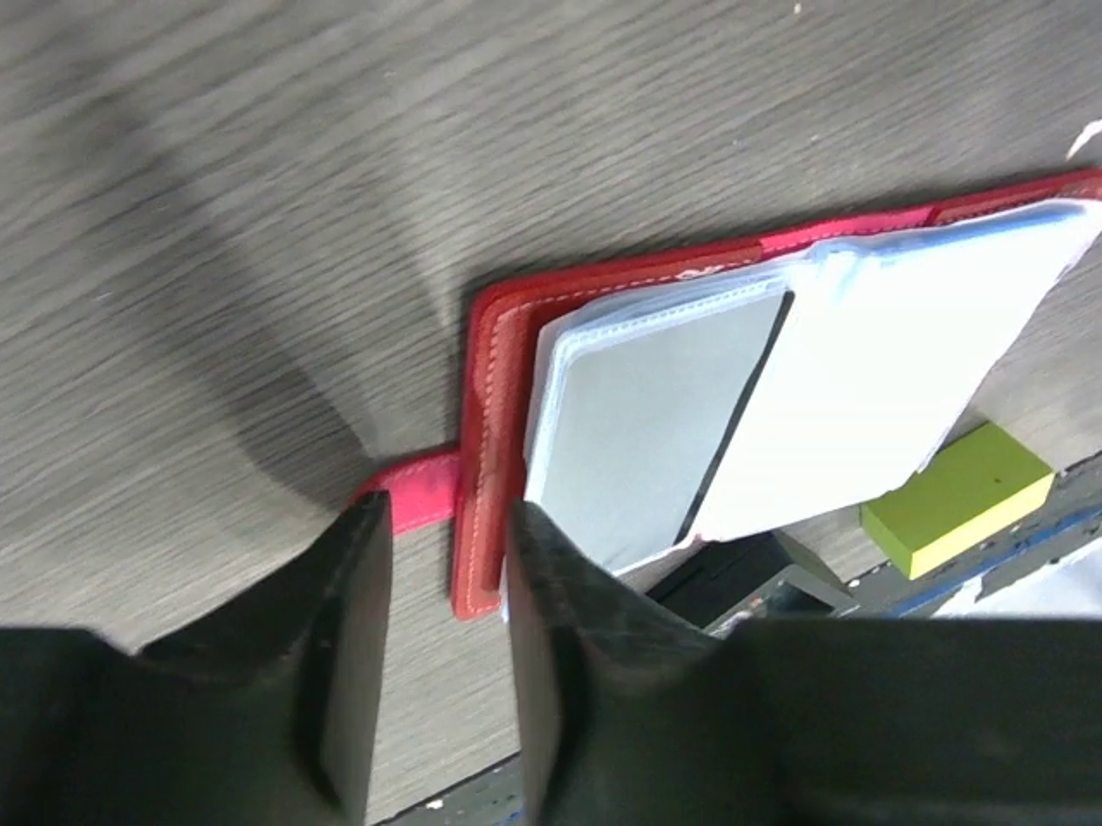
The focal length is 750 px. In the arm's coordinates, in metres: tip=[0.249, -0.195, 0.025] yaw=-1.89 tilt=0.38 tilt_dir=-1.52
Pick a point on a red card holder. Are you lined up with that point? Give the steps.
Red card holder: at (460, 482)
Going straight down, the gripper lands at: (426, 474)
Gap right in the picture ≈ 0.008 m
Gap up in the picture ≈ -0.004 m
Picture right, in the arm's axes = (cos(yaw), sin(yaw)) = (cos(-1.89), sin(-1.89)) = (-0.314, -0.949)
Picture up, in the arm's axes = (-sin(yaw), cos(yaw)) = (0.949, -0.314)
Move = gap right × picture right + gap up × picture up = 0.008 × (-0.314, -0.949) + (-0.004) × (0.949, -0.314) = (-0.006, -0.006) m
Target = tip + move = (0.249, -0.195) + (-0.006, -0.006) = (0.243, -0.201) m
Length of the move = √((-0.006)² + (-0.006)²) = 0.008 m
Lined up (within 0.02 m)? 0.008 < 0.02, so yes
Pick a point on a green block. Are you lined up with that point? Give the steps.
Green block: at (982, 486)
Going straight down, the gripper lands at: (426, 474)
Gap right in the picture ≈ 0.182 m
Gap up in the picture ≈ -0.061 m
Picture right, in the arm's axes = (cos(yaw), sin(yaw)) = (cos(-1.89), sin(-1.89)) = (-0.314, -0.949)
Picture up, in the arm's axes = (-sin(yaw), cos(yaw)) = (0.949, -0.314)
Move = gap right × picture right + gap up × picture up = 0.182 × (-0.314, -0.949) + (-0.061) × (0.949, -0.314) = (-0.115, -0.154) m
Target = tip + move = (0.249, -0.195) + (-0.115, -0.154) = (0.134, -0.349) m
Length of the move = √((-0.115)² + (-0.154)²) = 0.192 m
Lined up (within 0.02 m)? 0.192 ≥ 0.02, so no
